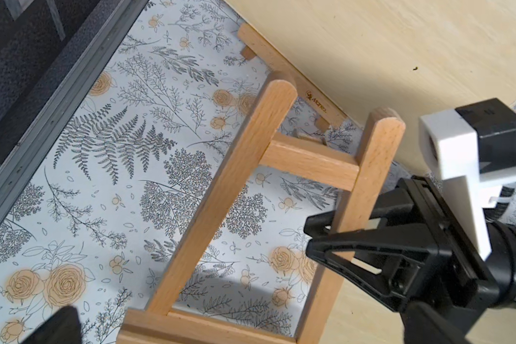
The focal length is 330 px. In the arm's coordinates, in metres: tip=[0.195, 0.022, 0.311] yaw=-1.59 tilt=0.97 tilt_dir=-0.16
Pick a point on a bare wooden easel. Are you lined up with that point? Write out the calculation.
Bare wooden easel: at (166, 334)
Going straight down, the gripper lands at: (189, 318)
Offset right in the image ≈ -0.018 m
Offset up in the image ≈ -0.010 m
Image right, in the arm's axes = (cos(yaw), sin(yaw)) = (cos(-1.59), sin(-1.59)) = (-0.019, -1.000)
Image up, in the arm's axes = (-sin(yaw), cos(yaw)) = (1.000, -0.019)
Move = offset right * image right + offset up * image up = -0.018 * (-0.019, -1.000) + (-0.010) * (1.000, -0.019) = (-0.010, 0.018) m
New position = tip + move = (0.195, 0.022) + (-0.010, 0.018) = (0.185, 0.040) m
Length of the move = sqrt((-0.010)^2 + 0.018^2) = 0.021 m
Lined up (within 0.02 m)? 0.021 >= 0.02, so no
